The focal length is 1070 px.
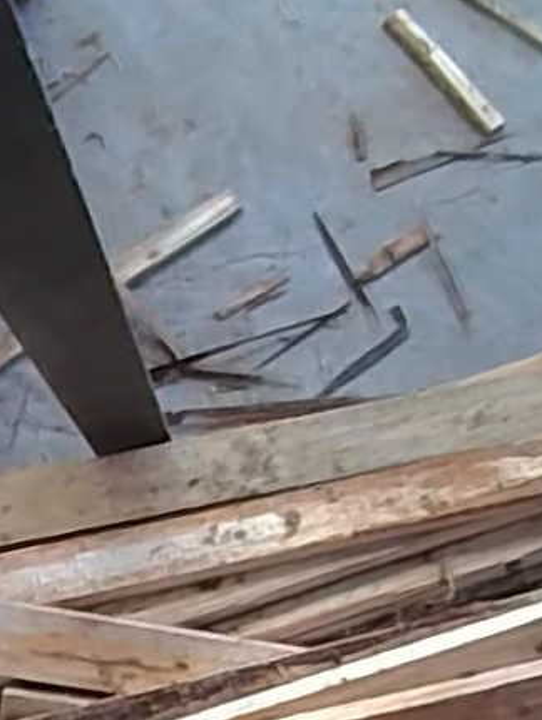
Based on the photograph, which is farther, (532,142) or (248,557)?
(532,142)

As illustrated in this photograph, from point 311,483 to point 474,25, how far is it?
4.655ft

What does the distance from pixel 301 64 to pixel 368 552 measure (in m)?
1.36

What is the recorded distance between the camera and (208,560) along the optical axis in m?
0.62

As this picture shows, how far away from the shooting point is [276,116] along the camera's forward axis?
71.73 inches

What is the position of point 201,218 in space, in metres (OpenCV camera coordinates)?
(-0.112, -0.223, 1.754)

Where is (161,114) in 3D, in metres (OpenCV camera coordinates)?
(-0.183, -0.402, 1.837)

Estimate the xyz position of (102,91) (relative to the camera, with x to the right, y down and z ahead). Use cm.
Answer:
(-28.2, -44.3, 185.0)

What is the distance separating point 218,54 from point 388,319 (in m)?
0.54

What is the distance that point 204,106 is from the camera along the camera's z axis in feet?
6.03

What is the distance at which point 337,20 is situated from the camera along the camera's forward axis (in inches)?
74.10

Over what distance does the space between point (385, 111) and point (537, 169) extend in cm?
26.5

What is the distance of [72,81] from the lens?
1.85 meters

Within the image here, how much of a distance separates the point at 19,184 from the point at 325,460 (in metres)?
0.33

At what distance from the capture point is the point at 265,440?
2.096 feet

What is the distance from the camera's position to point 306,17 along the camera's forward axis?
189.5 centimetres

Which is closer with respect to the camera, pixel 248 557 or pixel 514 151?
pixel 248 557

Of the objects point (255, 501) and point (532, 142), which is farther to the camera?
point (532, 142)

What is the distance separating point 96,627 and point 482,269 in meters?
1.25

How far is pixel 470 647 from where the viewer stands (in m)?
0.57

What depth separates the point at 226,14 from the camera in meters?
1.88
